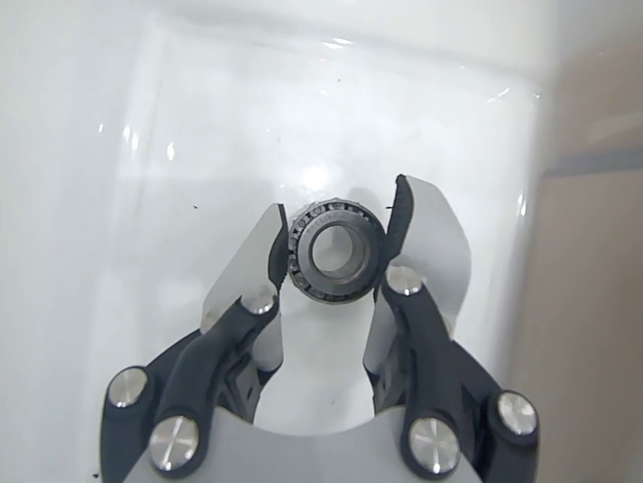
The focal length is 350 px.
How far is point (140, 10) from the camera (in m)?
0.129
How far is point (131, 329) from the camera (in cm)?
13.1
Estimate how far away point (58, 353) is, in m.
0.128
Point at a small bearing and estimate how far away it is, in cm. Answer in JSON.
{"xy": [358, 274], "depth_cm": 12.3}
